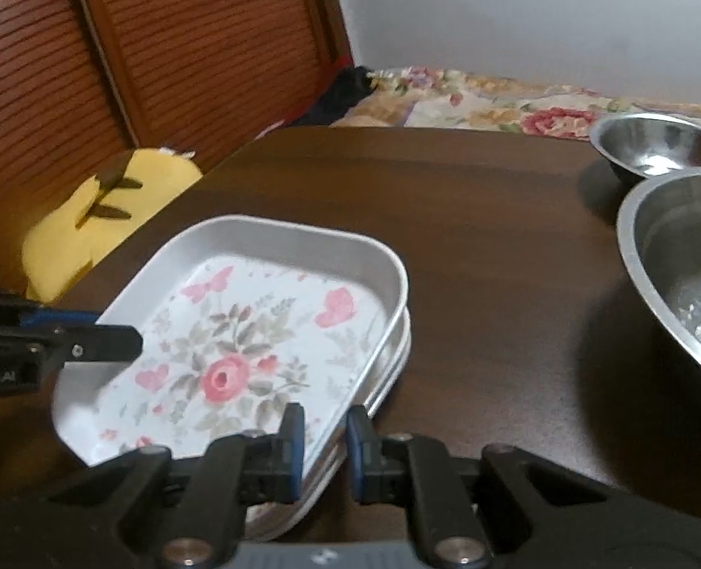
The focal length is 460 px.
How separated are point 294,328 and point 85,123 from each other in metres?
0.788

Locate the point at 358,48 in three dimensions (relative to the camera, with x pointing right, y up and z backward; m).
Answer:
(0.049, 1.182, -2.111)

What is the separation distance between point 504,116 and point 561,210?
0.898m

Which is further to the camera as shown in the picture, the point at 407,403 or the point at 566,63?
the point at 566,63

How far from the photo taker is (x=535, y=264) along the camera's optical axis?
0.245 metres

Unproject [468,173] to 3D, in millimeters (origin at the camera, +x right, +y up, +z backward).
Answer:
(90, 85, -339)

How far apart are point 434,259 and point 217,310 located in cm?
13.1

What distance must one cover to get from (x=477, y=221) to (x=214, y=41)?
88.3 cm

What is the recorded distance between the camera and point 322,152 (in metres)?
0.425

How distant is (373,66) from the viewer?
2.136 m

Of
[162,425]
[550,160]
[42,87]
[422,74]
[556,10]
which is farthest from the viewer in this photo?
[556,10]

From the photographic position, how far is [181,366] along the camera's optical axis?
0.579 feet

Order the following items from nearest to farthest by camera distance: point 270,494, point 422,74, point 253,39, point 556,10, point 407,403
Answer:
point 270,494, point 407,403, point 253,39, point 422,74, point 556,10

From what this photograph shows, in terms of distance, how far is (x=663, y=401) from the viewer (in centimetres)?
16.0

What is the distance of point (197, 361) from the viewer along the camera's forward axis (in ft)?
0.580

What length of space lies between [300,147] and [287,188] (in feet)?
0.287

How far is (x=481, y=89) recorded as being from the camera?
1.213 metres

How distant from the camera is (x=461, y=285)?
0.243m

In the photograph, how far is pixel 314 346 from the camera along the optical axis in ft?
0.556

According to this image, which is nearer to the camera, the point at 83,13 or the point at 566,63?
the point at 83,13

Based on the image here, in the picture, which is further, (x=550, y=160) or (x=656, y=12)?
(x=656, y=12)

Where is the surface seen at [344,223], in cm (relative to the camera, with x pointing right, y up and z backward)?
(-0.4, 4.2, -31.6)

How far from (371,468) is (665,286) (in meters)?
0.187
